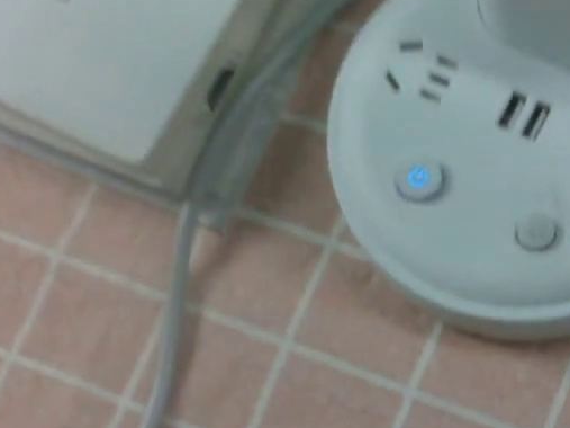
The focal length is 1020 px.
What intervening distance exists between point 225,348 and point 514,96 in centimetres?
13.0

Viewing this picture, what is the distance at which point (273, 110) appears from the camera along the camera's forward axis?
0.376 metres

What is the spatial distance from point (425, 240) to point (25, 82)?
5.74 inches

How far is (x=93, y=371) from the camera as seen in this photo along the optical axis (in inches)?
14.41

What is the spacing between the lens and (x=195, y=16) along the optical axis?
35.3 centimetres

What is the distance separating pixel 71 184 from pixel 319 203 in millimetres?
94

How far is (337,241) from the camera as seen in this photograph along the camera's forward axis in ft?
1.172

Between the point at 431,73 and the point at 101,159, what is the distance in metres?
0.116

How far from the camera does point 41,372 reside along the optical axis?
37.1 centimetres

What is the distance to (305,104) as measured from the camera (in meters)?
0.375

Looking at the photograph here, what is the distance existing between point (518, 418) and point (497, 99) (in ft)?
0.340

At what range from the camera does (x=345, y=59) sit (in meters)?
0.377

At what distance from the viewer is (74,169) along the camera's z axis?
15.20 inches

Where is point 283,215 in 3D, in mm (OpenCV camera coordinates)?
(0, 1, 365)

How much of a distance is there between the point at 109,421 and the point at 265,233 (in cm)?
8.5

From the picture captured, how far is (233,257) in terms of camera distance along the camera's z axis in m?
0.365

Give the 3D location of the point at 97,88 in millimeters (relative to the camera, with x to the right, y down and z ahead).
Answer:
(-62, -41, 355)

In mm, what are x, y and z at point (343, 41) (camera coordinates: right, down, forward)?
(22, -63, 379)
